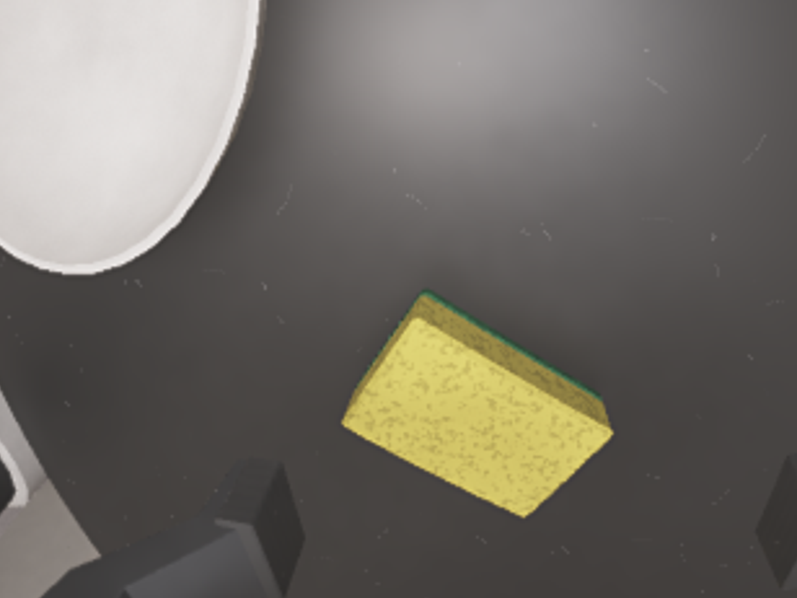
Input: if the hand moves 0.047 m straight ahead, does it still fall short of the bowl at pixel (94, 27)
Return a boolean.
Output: True
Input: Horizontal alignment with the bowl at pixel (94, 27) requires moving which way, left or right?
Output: Left.
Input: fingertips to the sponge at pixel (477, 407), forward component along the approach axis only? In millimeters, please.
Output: 79 mm.
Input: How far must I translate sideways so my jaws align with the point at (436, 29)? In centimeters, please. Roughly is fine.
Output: 3 cm left.
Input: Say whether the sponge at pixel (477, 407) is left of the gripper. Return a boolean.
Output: True
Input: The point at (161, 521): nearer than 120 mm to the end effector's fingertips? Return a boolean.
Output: False
